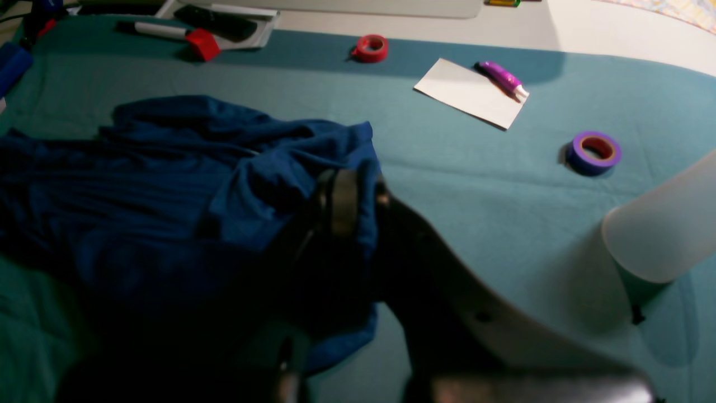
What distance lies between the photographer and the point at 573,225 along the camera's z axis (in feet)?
1.03

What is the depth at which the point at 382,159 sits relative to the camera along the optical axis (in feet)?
1.19

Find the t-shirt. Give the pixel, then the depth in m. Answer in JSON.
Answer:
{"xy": [168, 184], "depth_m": 0.344}

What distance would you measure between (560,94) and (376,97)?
0.24 m

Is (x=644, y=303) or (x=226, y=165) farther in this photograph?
(x=226, y=165)

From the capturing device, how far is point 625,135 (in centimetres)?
36.7

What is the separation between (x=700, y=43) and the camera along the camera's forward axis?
44.1 cm

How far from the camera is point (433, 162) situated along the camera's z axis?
1.178 feet

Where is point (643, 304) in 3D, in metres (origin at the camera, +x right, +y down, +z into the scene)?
(0.258, 0.092, 0.274)

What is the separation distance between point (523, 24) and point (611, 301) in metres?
0.42

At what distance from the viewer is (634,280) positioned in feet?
0.94

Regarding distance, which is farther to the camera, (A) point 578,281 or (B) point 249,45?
(B) point 249,45

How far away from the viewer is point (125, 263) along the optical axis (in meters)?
0.27

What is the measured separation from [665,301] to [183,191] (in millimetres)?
490

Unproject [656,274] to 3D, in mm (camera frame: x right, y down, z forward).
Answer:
(270, 65, 275)

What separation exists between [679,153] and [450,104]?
268 millimetres

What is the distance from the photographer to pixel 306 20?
1.646 ft

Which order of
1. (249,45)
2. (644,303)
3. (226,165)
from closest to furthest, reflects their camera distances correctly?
1. (644,303)
2. (226,165)
3. (249,45)
